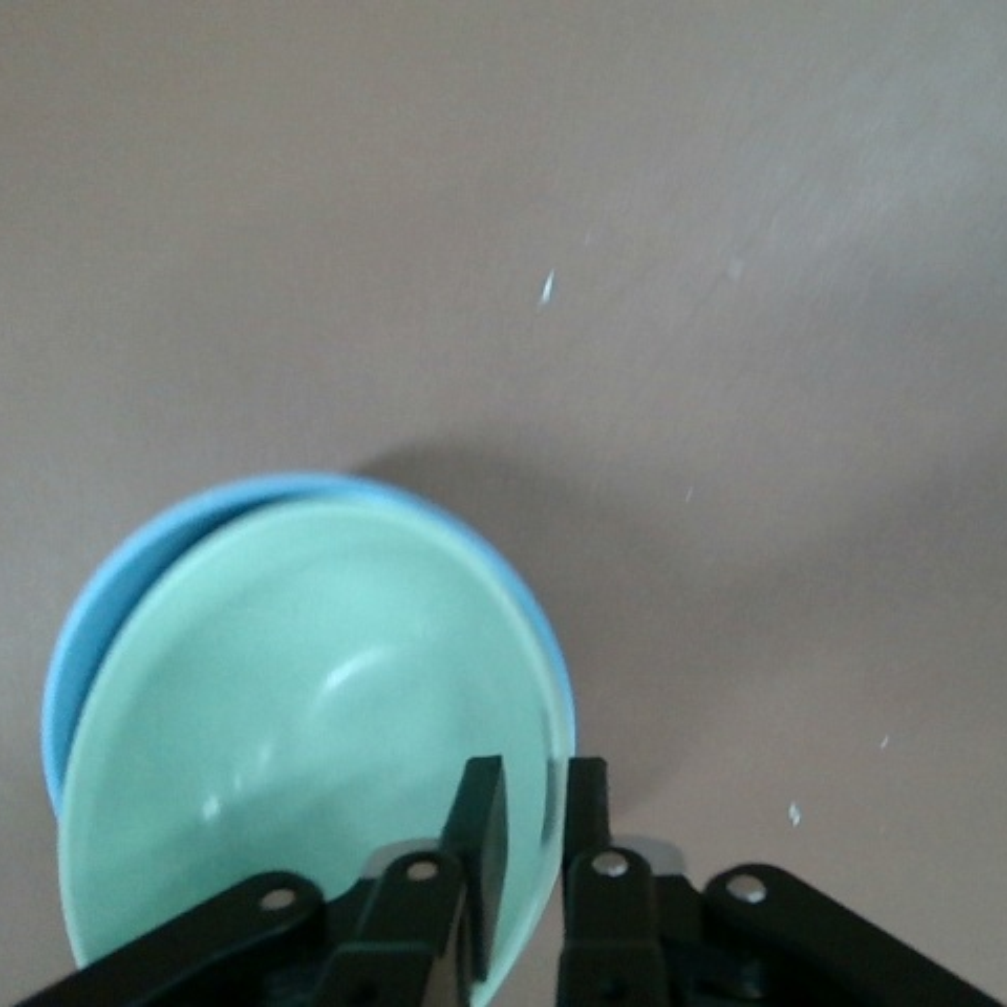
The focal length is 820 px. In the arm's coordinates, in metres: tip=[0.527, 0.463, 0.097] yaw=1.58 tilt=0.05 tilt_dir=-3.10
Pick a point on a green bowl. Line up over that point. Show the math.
Green bowl: at (290, 712)
Going straight down, the gripper lands at: (543, 736)
Error right in the picture: about -0.074 m
Error up in the picture: about -0.002 m
Picture right, in the arm's axes = (cos(yaw), sin(yaw)) = (cos(1.58), sin(1.58)) = (-0.009, 1.000)
Picture up, in the arm's axes = (-sin(yaw), cos(yaw)) = (-1.000, -0.009)
Move = error right * picture right + error up * picture up = -0.074 * (-0.009, 1.000) + (-0.002) * (-1.000, -0.009) = (0.003, -0.074) m
Goal = tip + move = (0.527, 0.463) + (0.003, -0.074) = (0.530, 0.389) m
Distance to move = sqrt(0.003^2 + (-0.074)^2) = 0.074 m
Already lined up (within 0.02 m)? 0.074 >= 0.02, so no
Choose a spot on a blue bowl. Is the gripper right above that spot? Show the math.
Blue bowl: at (97, 609)
Going straight down, the gripper lands at: (543, 736)
Error right in the picture: about -0.114 m
Error up in the picture: about 0.032 m
Picture right, in the arm's axes = (cos(yaw), sin(yaw)) = (cos(1.58), sin(1.58)) = (-0.009, 1.000)
Picture up, in the arm's axes = (-sin(yaw), cos(yaw)) = (-1.000, -0.009)
Move = error right * picture right + error up * picture up = -0.114 * (-0.009, 1.000) + 0.032 * (-1.000, -0.009) = (-0.031, -0.114) m
Goal = tip + move = (0.527, 0.463) + (-0.031, -0.114) = (0.496, 0.349) m
Distance to move = sqrt((-0.031)^2 + (-0.114)^2) = 0.118 m
Lined up (within 0.02 m)? 0.118 >= 0.02, so no
